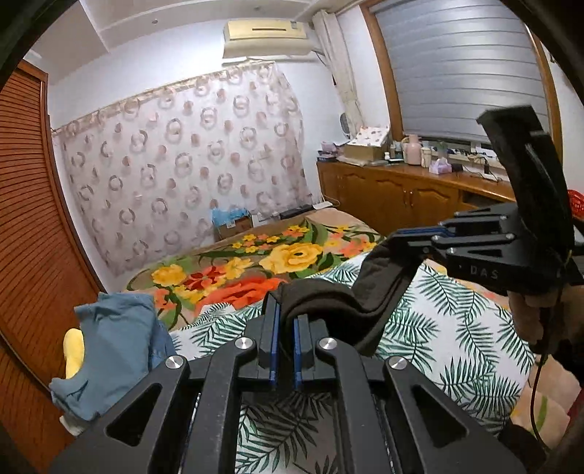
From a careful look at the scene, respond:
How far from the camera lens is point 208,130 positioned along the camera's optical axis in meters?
1.679

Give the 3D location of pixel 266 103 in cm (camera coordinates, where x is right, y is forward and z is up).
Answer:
(-18.8, 177.4, 130.4)

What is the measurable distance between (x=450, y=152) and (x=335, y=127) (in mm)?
1269

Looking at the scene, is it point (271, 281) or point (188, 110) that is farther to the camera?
point (188, 110)

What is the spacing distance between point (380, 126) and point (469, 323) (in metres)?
1.984

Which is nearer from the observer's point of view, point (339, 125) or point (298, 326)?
point (298, 326)

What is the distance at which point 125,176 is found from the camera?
1485 mm

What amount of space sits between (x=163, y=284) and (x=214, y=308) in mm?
437

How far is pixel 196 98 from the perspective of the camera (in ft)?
4.990

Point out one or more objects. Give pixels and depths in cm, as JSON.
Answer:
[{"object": "black pants", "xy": [335, 306], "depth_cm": 11.2}, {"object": "leaf-print sheet", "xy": [438, 328], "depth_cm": 29.1}]

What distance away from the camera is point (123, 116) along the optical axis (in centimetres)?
128.9

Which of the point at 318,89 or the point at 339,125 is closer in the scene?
the point at 318,89

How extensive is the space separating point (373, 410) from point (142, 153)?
2.069m

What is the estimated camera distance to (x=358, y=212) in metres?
1.925

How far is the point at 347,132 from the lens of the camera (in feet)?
6.890

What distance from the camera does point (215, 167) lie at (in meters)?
1.830

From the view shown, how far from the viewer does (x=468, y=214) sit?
163mm

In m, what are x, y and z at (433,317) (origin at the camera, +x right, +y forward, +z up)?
(0.252, 0.315, -0.123)
